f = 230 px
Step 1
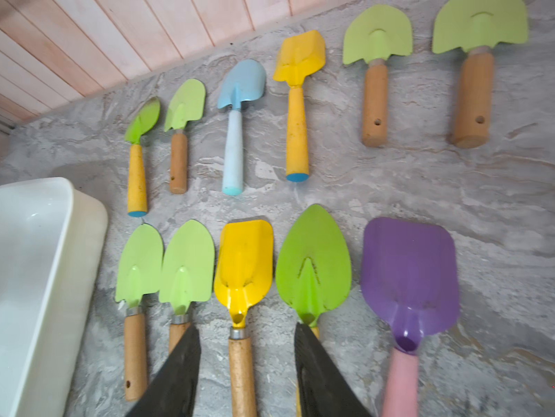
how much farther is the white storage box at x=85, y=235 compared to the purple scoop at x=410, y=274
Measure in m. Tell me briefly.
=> 0.071 meters behind.
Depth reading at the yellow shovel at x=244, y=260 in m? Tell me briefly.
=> Maybe 0.248 meters.
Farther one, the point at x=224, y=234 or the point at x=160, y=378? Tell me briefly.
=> The point at x=224, y=234 lies farther out.
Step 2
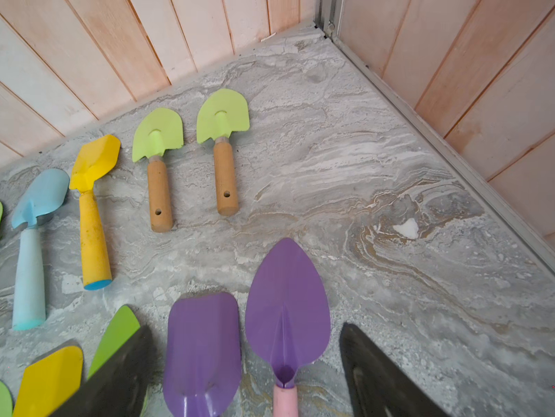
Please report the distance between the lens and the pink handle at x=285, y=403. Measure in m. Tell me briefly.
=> Estimated at 0.179 meters.
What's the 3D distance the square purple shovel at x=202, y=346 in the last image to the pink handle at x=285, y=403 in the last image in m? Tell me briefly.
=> Just about 0.078 meters.
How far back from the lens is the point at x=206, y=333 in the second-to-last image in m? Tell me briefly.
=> 0.258 meters, roughly.
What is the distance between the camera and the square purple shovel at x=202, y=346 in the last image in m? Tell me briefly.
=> Looks like 0.197 meters.
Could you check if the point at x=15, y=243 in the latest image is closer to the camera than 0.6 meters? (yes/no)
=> Yes
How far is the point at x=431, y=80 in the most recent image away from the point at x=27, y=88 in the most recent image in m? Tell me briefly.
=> Roughly 0.530 meters in a straight line.
